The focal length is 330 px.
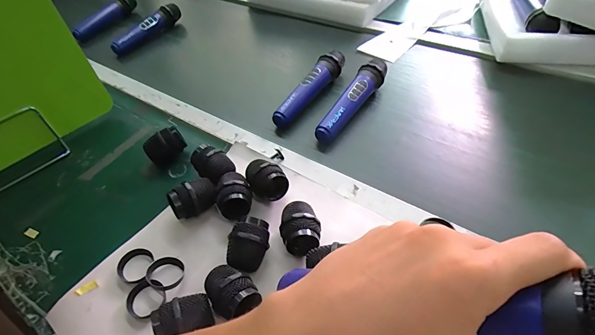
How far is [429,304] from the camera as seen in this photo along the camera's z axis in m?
0.132

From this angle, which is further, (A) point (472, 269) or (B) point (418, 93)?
(B) point (418, 93)

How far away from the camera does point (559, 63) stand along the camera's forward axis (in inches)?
23.99

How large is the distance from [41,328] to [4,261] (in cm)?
14.7

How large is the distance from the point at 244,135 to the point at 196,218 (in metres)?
0.173

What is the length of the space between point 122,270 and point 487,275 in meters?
0.407

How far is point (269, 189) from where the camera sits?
0.436 meters

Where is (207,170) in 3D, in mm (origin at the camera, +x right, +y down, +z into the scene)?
(-127, 4, 455)

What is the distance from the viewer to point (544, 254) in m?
0.140

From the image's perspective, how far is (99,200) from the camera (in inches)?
19.61

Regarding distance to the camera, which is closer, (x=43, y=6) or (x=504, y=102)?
(x=43, y=6)

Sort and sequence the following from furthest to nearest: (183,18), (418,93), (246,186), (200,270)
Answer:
(183,18)
(418,93)
(246,186)
(200,270)

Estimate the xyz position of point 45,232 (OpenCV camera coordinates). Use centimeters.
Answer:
(-37.1, 9.6, 46.3)

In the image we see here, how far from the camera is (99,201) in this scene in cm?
49.7

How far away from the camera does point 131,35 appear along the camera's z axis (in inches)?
30.98

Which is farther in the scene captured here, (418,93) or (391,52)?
(391,52)

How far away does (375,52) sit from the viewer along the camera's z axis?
0.711m

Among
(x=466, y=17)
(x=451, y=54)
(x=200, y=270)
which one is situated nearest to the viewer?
(x=200, y=270)

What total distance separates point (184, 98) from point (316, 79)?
0.539m

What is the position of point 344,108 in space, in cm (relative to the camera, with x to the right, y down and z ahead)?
(7.4, -9.5, 54.9)

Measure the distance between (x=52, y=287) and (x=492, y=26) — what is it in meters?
0.883

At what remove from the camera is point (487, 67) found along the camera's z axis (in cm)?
66.7

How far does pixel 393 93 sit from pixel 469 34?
0.919 feet
